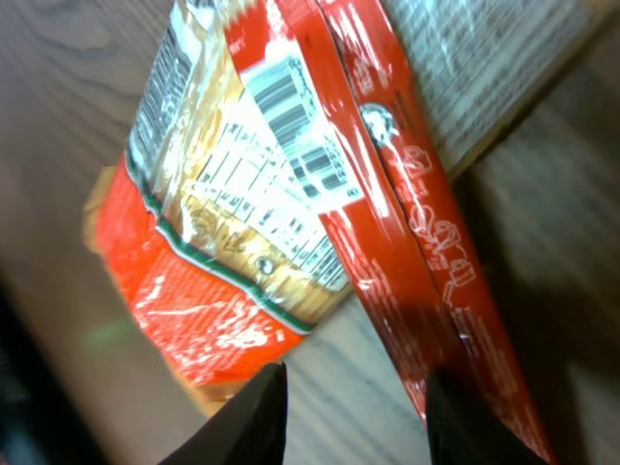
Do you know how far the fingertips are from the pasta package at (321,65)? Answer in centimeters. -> approximately 6.8cm
